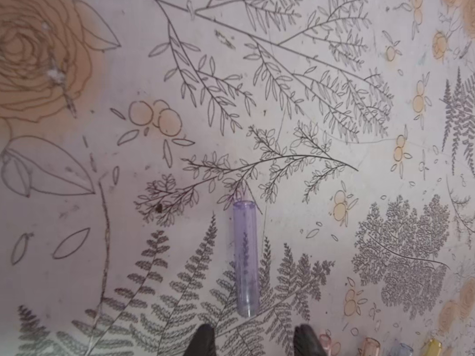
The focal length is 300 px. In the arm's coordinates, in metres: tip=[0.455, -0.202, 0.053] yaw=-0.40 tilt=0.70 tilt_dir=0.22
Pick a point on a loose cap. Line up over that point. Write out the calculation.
Loose cap: at (245, 257)
Where the gripper would land: (208, 288)
Offset right in the picture ≈ 0.015 m
Offset up in the picture ≈ 0.010 m
Picture right, in the arm's axes = (cos(yaw), sin(yaw)) = (cos(-0.40), sin(-0.40)) = (0.921, -0.389)
Picture up, in the arm's axes = (-sin(yaw), cos(yaw)) = (0.389, 0.921)
Move = offset right * picture right + offset up * picture up = 0.015 * (0.921, -0.389) + 0.010 * (0.389, 0.921) = (0.018, 0.003) m
Target = tip + move = (0.455, -0.202) + (0.018, 0.003) = (0.473, -0.199) m
Length of the move = sqrt(0.018^2 + 0.003^2) = 0.018 m
Lined up already (within 0.02 m)? 0.018 < 0.02, so yes
